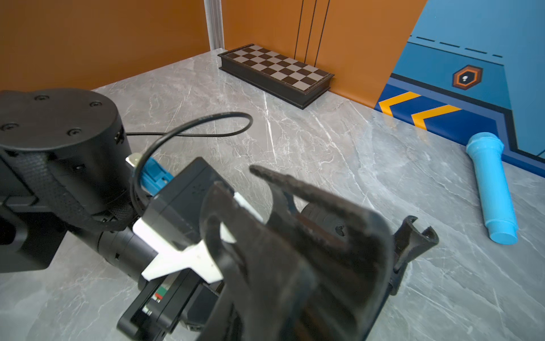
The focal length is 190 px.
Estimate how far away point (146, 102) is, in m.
0.457
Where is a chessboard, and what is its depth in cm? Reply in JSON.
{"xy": [288, 78], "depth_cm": 50.1}
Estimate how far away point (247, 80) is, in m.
0.551
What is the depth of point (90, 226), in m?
0.134
